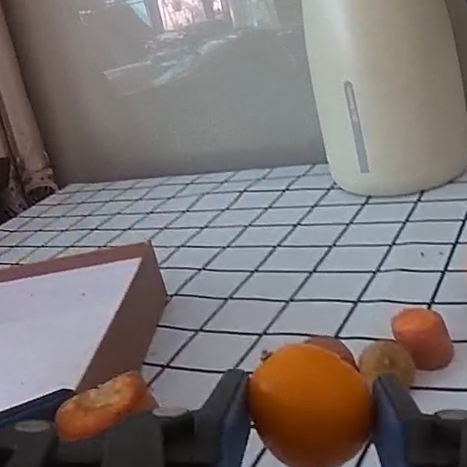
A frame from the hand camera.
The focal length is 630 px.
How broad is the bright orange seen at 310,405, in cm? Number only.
2.5
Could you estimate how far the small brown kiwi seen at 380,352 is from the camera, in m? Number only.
0.292
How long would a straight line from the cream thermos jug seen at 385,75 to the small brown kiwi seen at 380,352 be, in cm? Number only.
27.9
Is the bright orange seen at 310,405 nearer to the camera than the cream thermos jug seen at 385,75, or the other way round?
bright orange
